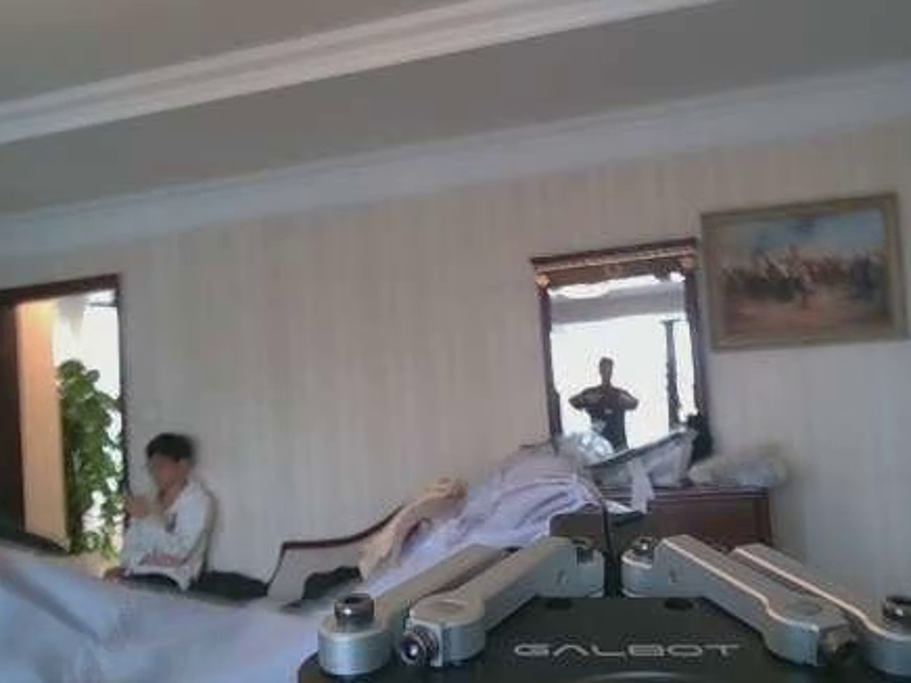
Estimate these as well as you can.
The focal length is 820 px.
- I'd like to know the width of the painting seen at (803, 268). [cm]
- Around 80.7 cm
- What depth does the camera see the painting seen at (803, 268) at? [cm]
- Around 348.3 cm
